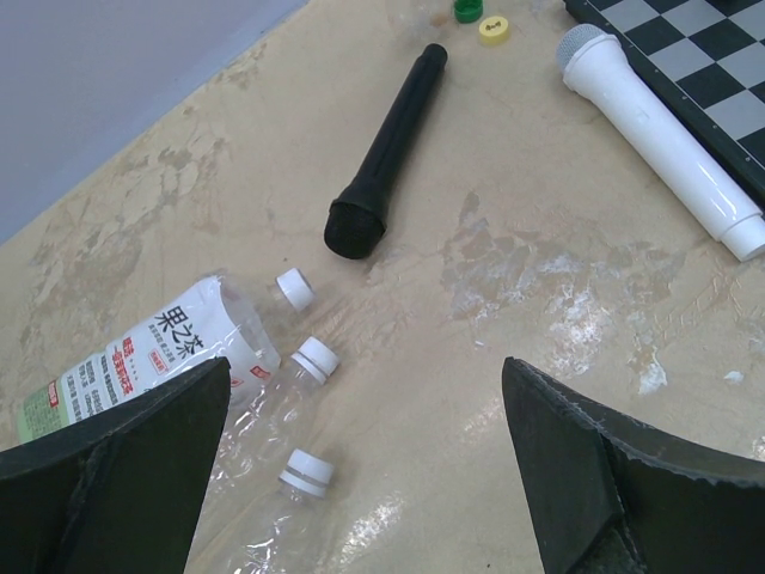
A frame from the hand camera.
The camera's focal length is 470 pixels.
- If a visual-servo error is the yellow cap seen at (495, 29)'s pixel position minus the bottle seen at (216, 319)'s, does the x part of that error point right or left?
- Right
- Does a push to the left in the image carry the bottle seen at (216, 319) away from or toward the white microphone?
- Away from
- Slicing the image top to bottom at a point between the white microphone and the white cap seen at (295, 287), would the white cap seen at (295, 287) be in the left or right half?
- Left
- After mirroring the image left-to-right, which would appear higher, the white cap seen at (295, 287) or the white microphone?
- The white microphone
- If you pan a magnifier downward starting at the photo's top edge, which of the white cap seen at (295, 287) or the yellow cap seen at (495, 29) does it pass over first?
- The yellow cap
